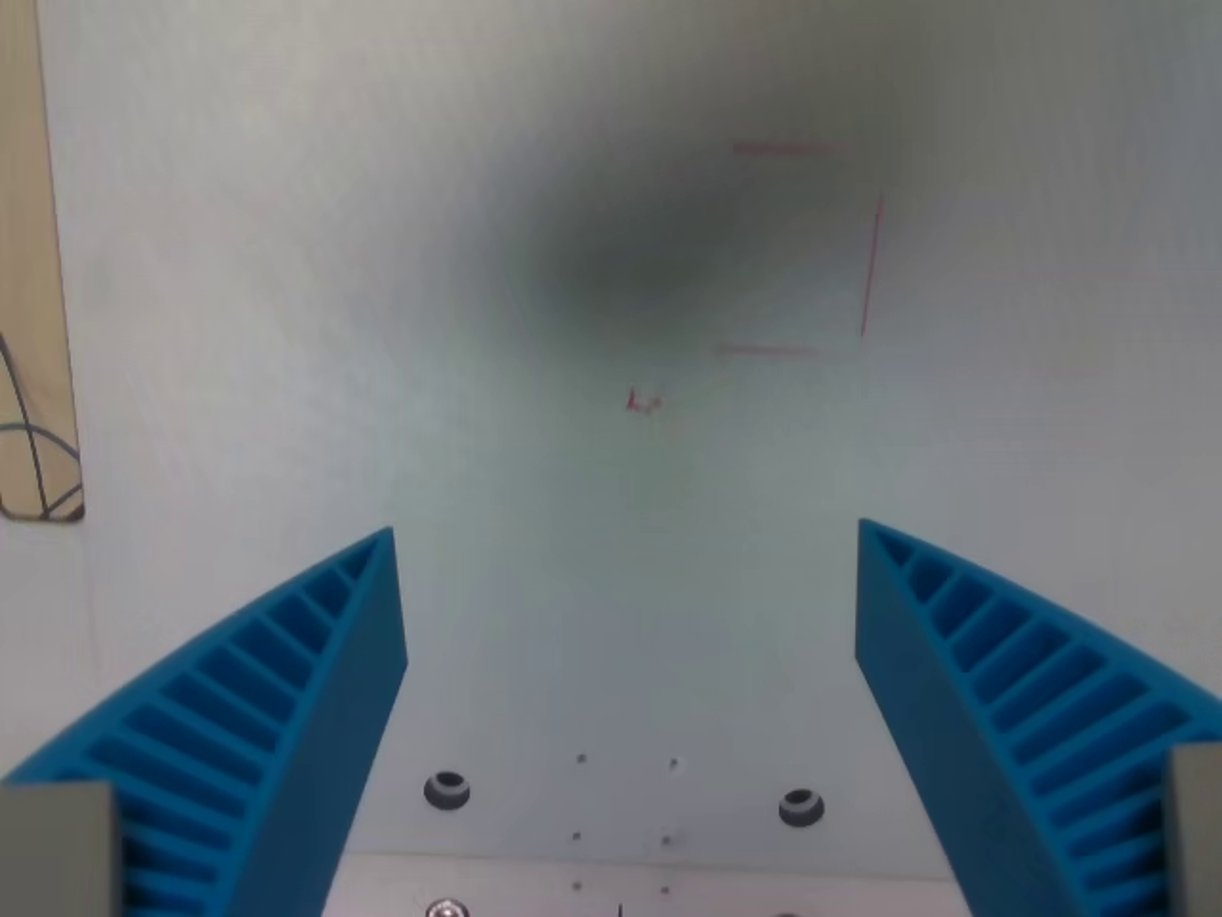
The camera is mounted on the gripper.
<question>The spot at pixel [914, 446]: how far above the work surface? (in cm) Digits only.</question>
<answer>0.0</answer>
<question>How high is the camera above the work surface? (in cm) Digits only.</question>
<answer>38.0</answer>
